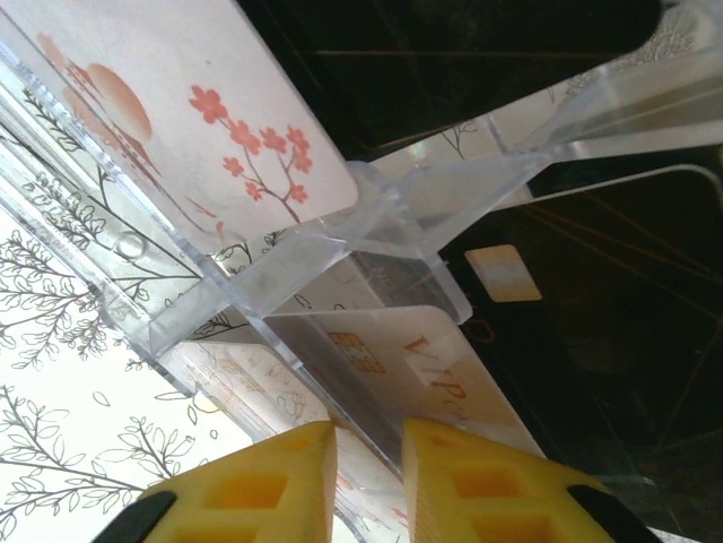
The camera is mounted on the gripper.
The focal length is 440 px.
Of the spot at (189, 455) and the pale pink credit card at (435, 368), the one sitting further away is the spot at (189, 455).
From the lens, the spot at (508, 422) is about 7.2 cm away.
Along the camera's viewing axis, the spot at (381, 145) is 5.6 cm out.
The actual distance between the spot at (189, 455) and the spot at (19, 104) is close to 10.0 cm.
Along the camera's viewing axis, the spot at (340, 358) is 8.6 cm out.
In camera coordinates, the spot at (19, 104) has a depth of 9.7 cm.
